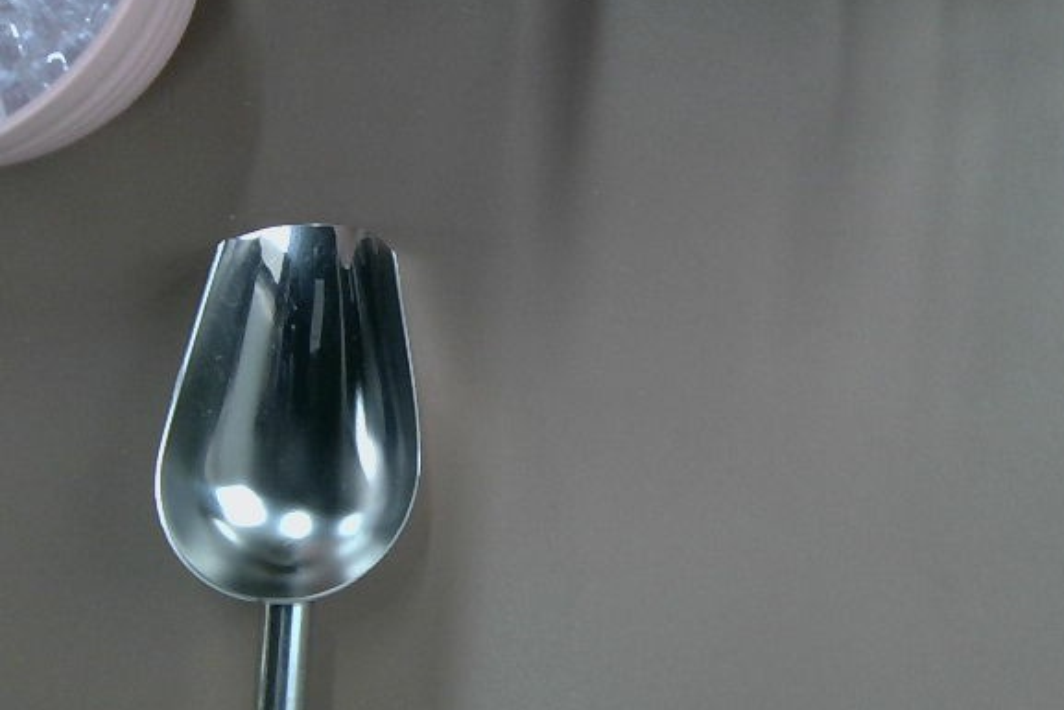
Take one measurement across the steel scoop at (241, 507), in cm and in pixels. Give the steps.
Actual size ~ 9.0 cm
Edge pixels: (155, 485), (391, 545)
Size in the image = sqrt((391 - 155)**2 + (545 - 485)**2) = 244 px
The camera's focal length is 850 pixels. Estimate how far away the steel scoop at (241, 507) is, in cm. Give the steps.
Depth = focal length * actual size / size in the image = 850 * 9.0 / 244 = 31.4 cm
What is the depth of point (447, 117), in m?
0.355
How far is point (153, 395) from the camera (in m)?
0.356
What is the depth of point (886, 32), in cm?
35.7
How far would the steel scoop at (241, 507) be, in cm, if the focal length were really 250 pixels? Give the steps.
Depth = focal length * actual size / size in the image = 250 * 9.0 / 244 = 9.2 cm
